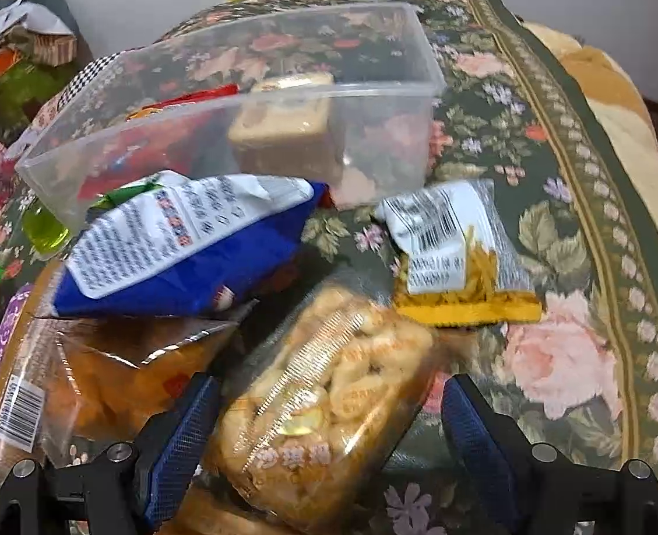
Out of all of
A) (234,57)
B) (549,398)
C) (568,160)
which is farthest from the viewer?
(234,57)

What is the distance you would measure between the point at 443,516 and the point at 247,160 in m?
0.167

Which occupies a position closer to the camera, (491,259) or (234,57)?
(491,259)

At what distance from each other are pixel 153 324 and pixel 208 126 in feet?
0.301

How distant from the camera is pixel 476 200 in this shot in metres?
0.135

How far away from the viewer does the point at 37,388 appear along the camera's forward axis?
4.41 inches

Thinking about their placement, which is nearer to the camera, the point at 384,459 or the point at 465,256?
the point at 384,459

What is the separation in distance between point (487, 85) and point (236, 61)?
20.4cm

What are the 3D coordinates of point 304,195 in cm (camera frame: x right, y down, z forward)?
(-0.8, -2.5, 12.3)

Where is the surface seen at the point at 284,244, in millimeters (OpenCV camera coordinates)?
(-16, -8, 128)

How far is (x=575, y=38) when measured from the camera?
3.409ft

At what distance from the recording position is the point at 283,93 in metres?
0.134

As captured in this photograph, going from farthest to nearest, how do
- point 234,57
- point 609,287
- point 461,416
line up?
1. point 234,57
2. point 609,287
3. point 461,416

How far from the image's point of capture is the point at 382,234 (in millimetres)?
167

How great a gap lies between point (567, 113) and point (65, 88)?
1128 mm

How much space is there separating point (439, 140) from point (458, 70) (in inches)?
4.53

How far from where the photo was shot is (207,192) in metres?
0.115

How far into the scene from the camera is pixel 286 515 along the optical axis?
3.24 inches

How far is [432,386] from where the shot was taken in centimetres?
11.9

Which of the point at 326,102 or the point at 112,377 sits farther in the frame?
the point at 326,102

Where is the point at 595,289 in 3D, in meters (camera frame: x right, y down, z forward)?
(0.121, 0.008, 0.131)

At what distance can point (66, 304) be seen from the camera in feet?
0.262

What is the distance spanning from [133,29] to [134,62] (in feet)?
4.436
